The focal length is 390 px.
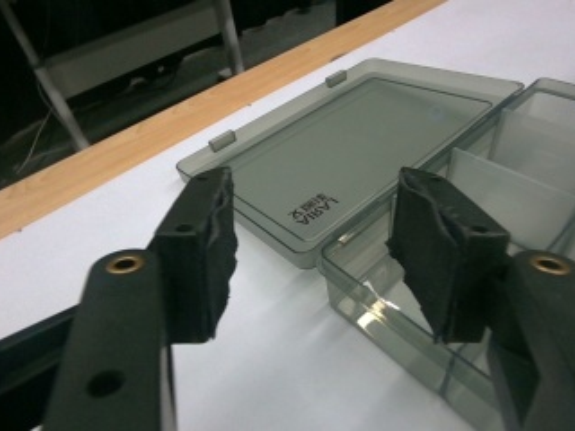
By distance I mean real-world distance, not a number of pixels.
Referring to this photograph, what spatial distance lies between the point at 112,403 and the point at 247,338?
0.14 m

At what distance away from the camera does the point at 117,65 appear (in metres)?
1.45

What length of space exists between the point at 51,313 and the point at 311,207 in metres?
0.16

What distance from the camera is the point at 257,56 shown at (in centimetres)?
196.6

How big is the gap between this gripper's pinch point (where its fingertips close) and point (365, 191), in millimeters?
139

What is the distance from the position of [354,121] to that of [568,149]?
145mm

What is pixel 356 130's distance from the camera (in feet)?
0.97

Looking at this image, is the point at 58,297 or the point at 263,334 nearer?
the point at 263,334

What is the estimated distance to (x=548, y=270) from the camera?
7.2 centimetres

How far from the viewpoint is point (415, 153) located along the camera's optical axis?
26.8cm

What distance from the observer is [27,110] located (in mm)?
1522

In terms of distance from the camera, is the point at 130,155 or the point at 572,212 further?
the point at 130,155

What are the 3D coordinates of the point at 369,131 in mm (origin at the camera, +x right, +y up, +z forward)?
(62, 63, 293)

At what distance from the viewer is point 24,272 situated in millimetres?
235

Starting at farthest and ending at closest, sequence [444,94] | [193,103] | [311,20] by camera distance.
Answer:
1. [311,20]
2. [193,103]
3. [444,94]

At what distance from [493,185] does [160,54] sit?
5.206ft

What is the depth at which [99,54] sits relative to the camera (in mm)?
1389

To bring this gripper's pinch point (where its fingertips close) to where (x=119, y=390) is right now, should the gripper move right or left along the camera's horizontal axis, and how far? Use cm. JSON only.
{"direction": "left", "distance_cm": 3.2}

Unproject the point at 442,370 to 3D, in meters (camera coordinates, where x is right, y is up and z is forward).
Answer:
(0.056, -0.056, 0.141)

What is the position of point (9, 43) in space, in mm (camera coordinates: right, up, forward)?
(-915, 566, 1280)

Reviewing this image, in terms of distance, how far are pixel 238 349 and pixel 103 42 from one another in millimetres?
1506

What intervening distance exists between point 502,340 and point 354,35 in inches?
18.68

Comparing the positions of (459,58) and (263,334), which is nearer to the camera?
(263,334)

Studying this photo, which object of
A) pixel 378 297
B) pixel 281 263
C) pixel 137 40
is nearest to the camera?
pixel 378 297

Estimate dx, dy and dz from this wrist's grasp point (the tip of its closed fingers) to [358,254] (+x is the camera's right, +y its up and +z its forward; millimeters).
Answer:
(23, -16, 72)

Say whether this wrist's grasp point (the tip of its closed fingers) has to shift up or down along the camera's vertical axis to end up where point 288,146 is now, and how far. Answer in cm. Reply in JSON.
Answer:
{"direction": "up", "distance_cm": 5.3}

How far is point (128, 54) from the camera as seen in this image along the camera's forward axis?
145.1 centimetres
